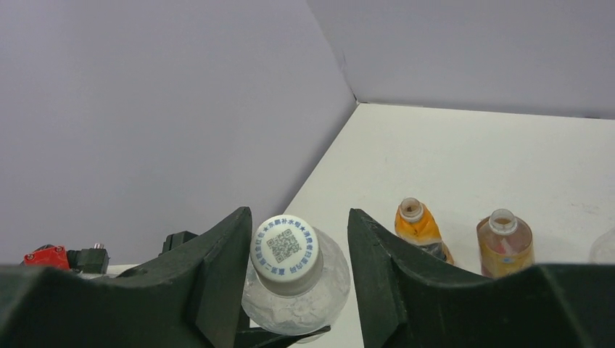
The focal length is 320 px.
Which thirds line could the small pale bottle at (x=502, y=231) reach without crossing the centre of the frame: right or left?
[A] right
[B] left
-> [A] right
If each half of the frame held a separate inventory, which half's inventory, left or right, would be missing the small pale bottle at (x=502, y=231)?
[A] right
[B] left
-> [B] left
If the white cap at (x=285, y=250) and the orange bottle at (x=417, y=230) were both pushed rightward across the camera's view, which of the white cap at (x=285, y=250) or the orange bottle at (x=417, y=230) would be in the lead?
[A] the orange bottle
[B] the white cap
-> [A] the orange bottle
In a camera coordinate system whose z axis points into the scene, would the orange bottle at (x=417, y=230) sit at a higher z than the white cap at (x=285, y=250)?
[A] yes
[B] no
-> [A] yes
Would the lens need a longer focus distance for the white cap at (x=285, y=250) than for the small pale bottle at (x=502, y=231)?
[A] yes
[B] no
-> [B] no
The arm nudges the white cap at (x=285, y=250) directly toward the orange bottle at (x=417, y=230). In which image direction does the white cap at (x=285, y=250) move, left or right?
[A] right
[B] left
-> [A] right
